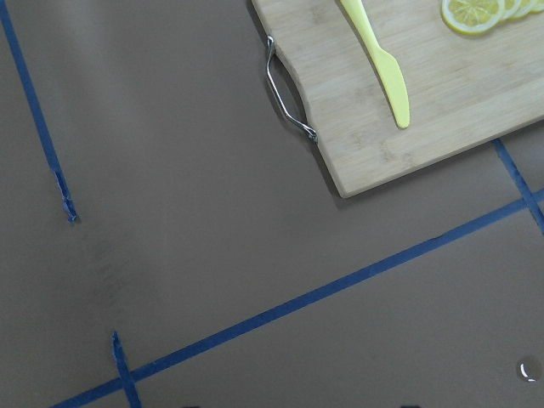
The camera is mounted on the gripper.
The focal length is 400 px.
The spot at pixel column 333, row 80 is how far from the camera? Roughly 0.381 m.
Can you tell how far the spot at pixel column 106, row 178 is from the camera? Roughly 0.373 m.
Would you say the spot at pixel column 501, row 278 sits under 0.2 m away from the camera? Nope.
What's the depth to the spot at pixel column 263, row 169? Roughly 0.376 m.
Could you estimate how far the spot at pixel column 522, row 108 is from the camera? Roughly 0.376 m.
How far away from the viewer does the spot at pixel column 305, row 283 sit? Roughly 0.356 m.
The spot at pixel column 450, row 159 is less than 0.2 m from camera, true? Nope.
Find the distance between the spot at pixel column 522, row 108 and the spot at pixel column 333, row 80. Roughly 0.182 m.
